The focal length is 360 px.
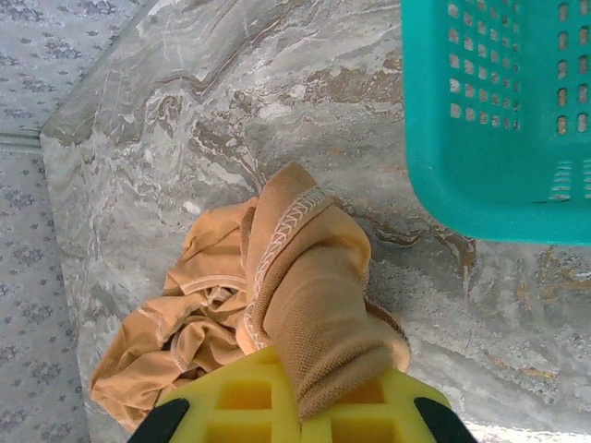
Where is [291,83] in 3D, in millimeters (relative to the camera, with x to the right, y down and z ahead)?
(-5, -122, 316)

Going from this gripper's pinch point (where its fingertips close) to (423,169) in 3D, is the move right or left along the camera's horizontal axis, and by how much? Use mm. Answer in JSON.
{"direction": "right", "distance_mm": 51}

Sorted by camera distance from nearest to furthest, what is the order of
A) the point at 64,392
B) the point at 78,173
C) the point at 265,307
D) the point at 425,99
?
1. the point at 265,307
2. the point at 425,99
3. the point at 78,173
4. the point at 64,392

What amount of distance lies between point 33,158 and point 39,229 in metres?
0.155

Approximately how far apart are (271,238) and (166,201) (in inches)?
14.64

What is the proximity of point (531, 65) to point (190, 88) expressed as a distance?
327mm

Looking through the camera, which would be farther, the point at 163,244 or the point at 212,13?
the point at 163,244

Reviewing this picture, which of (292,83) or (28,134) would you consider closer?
(292,83)

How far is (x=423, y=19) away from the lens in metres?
0.143

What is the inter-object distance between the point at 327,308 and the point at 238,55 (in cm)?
33.1

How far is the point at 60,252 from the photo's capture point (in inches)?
26.64

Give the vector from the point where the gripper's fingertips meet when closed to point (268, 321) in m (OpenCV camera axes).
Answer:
(-0.008, -0.009, 0.000)

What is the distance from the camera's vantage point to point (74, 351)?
73.3cm

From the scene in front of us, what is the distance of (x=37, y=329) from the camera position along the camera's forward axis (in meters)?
0.694

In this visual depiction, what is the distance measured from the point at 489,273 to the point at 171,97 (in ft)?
1.249

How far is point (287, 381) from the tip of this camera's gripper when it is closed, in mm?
24

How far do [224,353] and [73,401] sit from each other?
1.823 ft

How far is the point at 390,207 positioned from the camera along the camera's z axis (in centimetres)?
26.8

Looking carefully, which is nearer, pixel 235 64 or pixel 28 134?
pixel 235 64

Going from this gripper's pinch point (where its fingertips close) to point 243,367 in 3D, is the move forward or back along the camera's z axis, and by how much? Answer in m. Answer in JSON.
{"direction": "back", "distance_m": 0.017}

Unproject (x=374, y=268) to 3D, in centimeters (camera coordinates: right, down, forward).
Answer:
(6.0, 3.6, 28.1)

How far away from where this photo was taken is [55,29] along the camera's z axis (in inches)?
18.98

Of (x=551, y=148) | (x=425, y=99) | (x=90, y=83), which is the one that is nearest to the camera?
(x=425, y=99)

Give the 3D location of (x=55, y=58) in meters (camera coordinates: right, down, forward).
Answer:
(-0.363, -0.246, 0.537)

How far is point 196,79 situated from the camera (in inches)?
15.55

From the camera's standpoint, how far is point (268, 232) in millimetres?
112

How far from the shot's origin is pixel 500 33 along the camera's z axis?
0.182 metres
